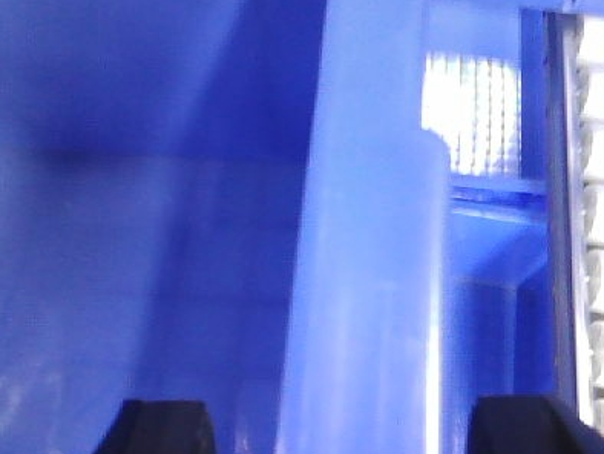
**Question:** depth check: the point at (x=505, y=376) vs the point at (x=34, y=348), which is farther
**Answer:** The point at (x=505, y=376)

**Question:** Depth-wise, which is further back, the point at (x=336, y=112) or the point at (x=216, y=97)?
**Answer:** The point at (x=216, y=97)

**Question:** In this picture, how far from the camera is the point at (x=192, y=31) (inches)? Spell it out.
**Answer:** Ten inches

**Question:** Looking at this photo, what's the depth of the point at (x=578, y=445) (inches)? Spell it out.
**Answer:** Four inches

